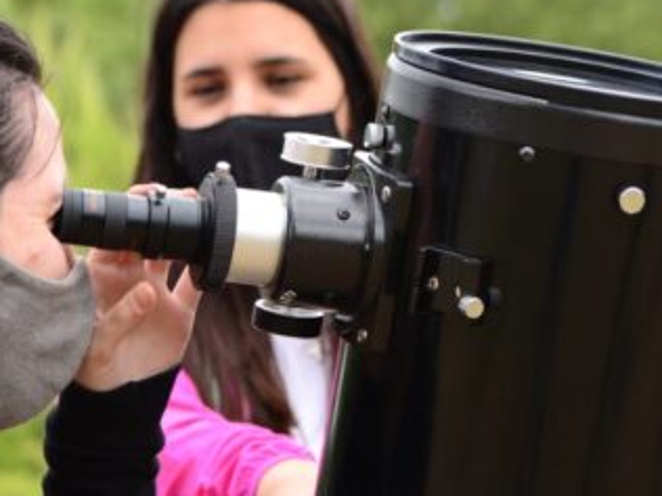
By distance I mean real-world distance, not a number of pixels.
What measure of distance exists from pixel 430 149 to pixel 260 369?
743 mm

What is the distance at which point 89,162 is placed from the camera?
4824mm

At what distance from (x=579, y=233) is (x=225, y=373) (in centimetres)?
81

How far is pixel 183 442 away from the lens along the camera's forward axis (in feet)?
6.06

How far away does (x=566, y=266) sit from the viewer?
1.23 m

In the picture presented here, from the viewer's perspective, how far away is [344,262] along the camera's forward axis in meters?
1.32

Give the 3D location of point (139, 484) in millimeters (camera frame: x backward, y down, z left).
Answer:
(-1686, 241, 194)

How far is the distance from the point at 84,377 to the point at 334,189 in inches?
16.5

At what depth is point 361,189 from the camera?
1353 millimetres

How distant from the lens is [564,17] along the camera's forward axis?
25265mm

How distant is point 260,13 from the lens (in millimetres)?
2140

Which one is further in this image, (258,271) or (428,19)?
(428,19)

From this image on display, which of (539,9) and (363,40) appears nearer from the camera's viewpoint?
(363,40)

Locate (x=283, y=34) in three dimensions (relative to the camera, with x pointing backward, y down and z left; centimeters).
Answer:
(-213, -27, 6)

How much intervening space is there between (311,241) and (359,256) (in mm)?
42

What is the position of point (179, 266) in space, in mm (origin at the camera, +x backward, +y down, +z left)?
(-1831, 21, 167)

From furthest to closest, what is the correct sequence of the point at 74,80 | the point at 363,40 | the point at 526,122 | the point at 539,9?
the point at 539,9, the point at 74,80, the point at 363,40, the point at 526,122

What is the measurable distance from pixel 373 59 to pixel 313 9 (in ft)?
0.41

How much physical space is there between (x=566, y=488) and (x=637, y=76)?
1.17ft

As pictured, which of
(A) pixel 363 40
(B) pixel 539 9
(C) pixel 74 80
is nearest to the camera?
(A) pixel 363 40

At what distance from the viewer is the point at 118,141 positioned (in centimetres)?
503

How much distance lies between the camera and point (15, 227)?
1.42 metres

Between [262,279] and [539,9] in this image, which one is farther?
[539,9]
